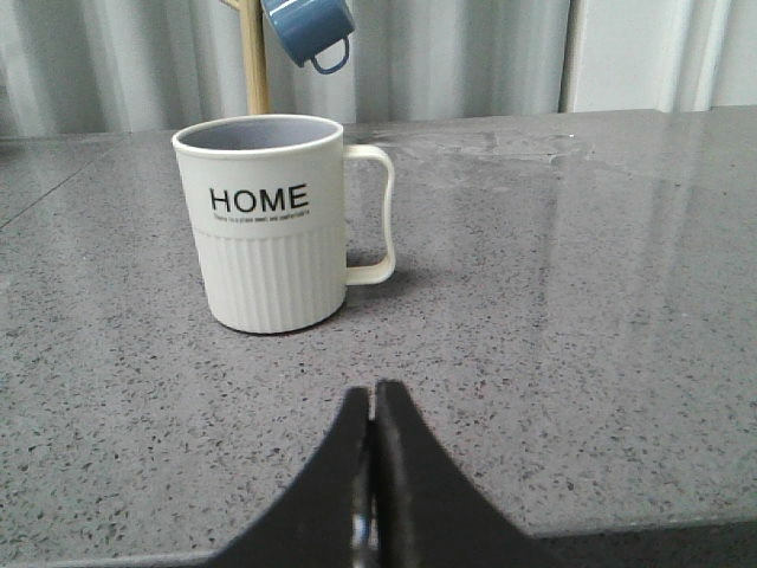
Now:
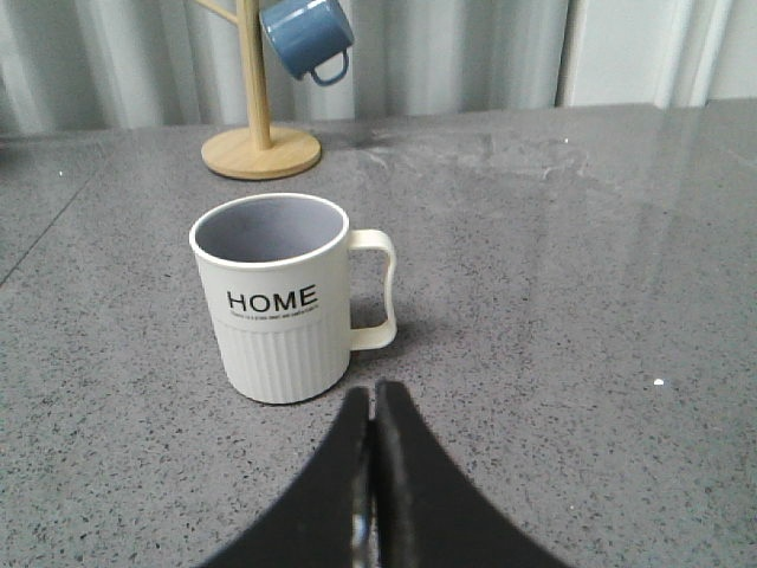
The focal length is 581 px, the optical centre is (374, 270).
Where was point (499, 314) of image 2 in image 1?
[507, 262]
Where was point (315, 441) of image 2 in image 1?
[304, 366]
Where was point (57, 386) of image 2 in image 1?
[24, 322]
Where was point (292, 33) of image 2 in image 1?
[294, 15]
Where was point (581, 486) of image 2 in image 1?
[606, 402]
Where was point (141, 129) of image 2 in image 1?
[142, 132]
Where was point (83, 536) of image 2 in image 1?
[32, 448]
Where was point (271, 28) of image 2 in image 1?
[273, 12]
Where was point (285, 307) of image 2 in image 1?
[273, 207]
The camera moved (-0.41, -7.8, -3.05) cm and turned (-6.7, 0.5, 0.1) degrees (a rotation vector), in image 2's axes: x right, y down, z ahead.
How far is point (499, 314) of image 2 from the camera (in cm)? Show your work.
Same point in image 1: (507, 262)
Lens distortion: small
Without the rotation = (507, 262) rotated by (6.7, -0.5, -0.1) degrees = (503, 193)
Shift in y = 193 − 314 = -121 px
Pixels from centre = 193 − 270 = -77 px
Depth = (focal length × move down − pixels from centre × move ahead) / shift = (581 × (-7.8) − (-77) × (-3.05)) / (-121) = (-4531.8 − 234.85) / (-121) = -4766.65 / (-121) = 39.4 cm
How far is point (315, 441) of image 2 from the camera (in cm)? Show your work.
Same point in image 1: (304, 366)
Lens distortion: small
Without the rotation = (304, 366) rotated by (6.7, -0.5, -0.1) degrees = (300, 297)
Shift in y = 297 − 441 = -144 px
Pixels from centre = 297 − 270 = 27 px
Depth = (focal length × move down − pixels from centre × move ahead) / shift = (581 × (-7.8) − 27 × (-3.05)) / (-144) = (-4531.8 − (-82.35)) / (-144) = -4449.45 / (-144) = 30.9 cm
